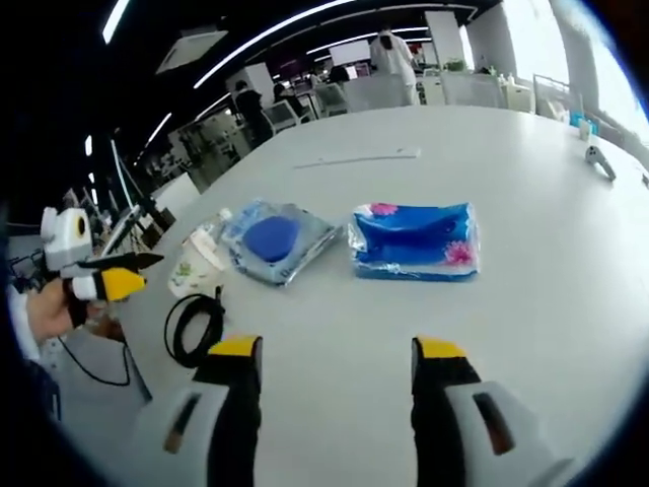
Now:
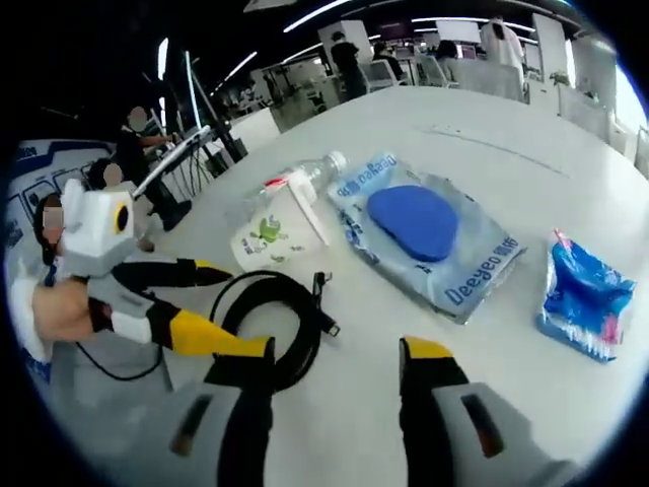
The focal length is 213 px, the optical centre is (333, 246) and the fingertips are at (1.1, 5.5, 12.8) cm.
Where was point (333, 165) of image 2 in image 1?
[222, 219]
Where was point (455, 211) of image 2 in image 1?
[295, 223]
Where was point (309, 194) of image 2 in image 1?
[210, 243]
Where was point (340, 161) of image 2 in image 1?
[227, 215]
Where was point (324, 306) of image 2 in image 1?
[222, 303]
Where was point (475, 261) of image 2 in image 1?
[303, 249]
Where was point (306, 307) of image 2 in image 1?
[214, 308]
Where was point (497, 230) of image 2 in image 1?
[322, 225]
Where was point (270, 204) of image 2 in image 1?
[182, 255]
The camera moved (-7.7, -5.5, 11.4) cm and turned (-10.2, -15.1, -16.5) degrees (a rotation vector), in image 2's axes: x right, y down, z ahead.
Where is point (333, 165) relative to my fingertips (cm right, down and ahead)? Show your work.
Match in image 1: (222, 219)
Lens distortion: too large to triangulate
Estimated depth: about 26.6 cm
Right of the camera: about 0.0 cm
Down from the camera: about -10.6 cm
From the fingertips = (right, down, depth) - fingertips = (0.0, -10.6, 26.6) - (1.1, 5.5, 12.8) = (-1.1, -16.1, 13.8) cm
Between the fingers? no
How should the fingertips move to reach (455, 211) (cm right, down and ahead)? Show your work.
Match in image 1: (295, 223)
Lens distortion: too large to triangulate
Estimated depth: about 18.5 cm
Right of the camera: about 12.2 cm
Down from the camera: about -3.5 cm
From the fingertips = (right, down, depth) - fingertips = (12.2, -3.5, 18.5) - (1.1, 5.5, 12.8) = (11.1, -9.0, 5.7) cm
Between the fingers? no
